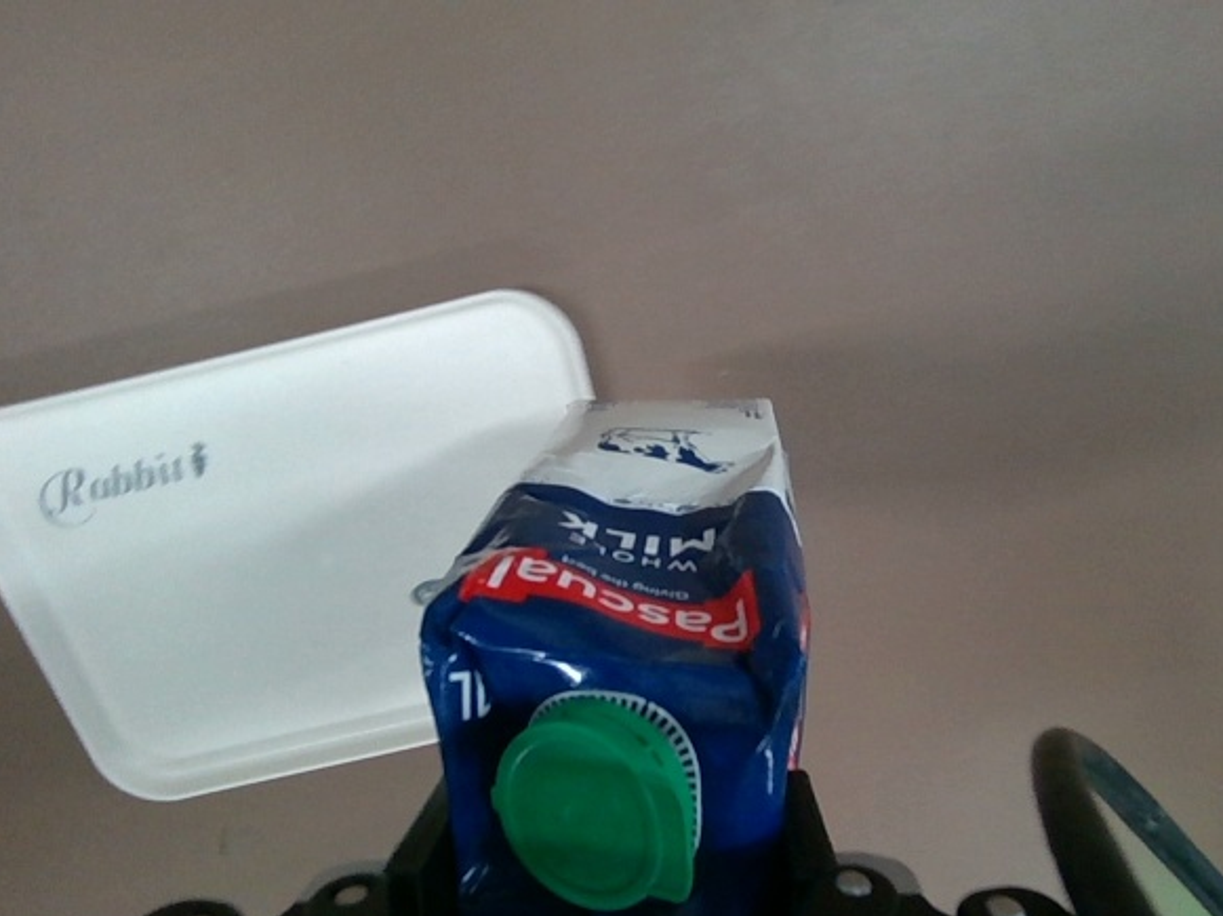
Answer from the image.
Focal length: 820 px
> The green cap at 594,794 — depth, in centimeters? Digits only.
11.9
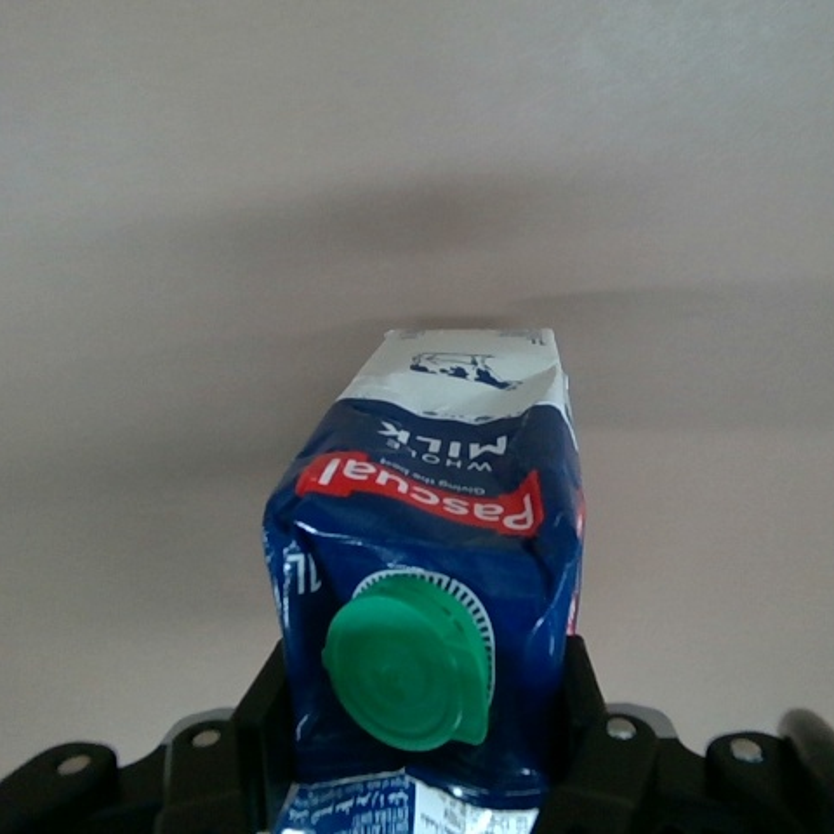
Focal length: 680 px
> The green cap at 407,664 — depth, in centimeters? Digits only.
12.2
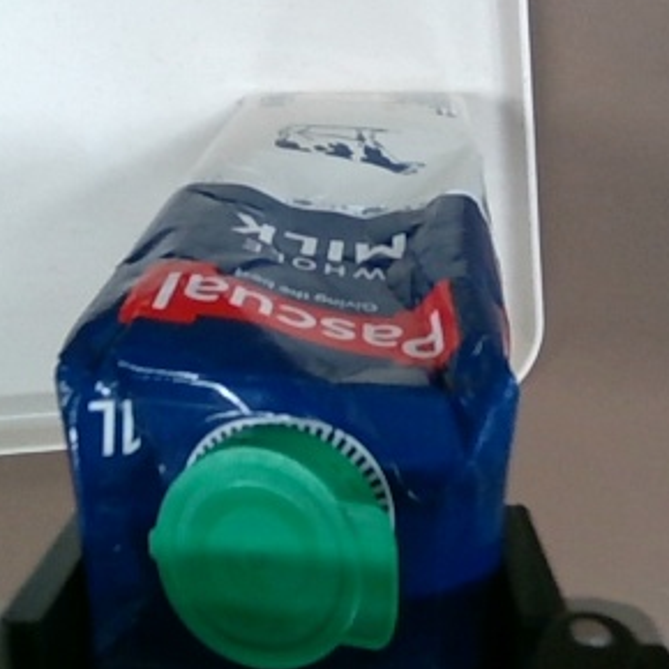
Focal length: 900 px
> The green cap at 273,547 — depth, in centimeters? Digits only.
11.9
